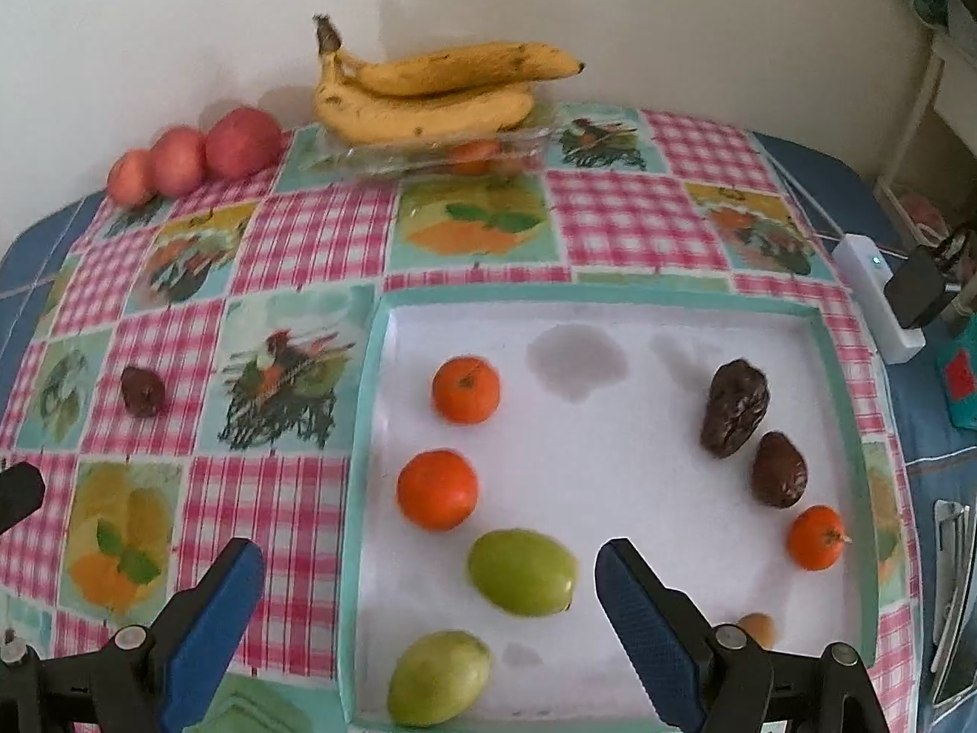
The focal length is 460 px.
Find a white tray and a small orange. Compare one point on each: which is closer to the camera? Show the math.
White tray: at (611, 464), depth ≈ 22.5 cm
Small orange: at (438, 484), depth ≈ 20.4 cm
Comparison: 20.4 < 22.5
Closer to the camera: small orange
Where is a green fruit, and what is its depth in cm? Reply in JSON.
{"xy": [521, 571], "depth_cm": 18.2}
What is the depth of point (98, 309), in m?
0.34
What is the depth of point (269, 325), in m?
0.30
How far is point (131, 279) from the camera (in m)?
0.34
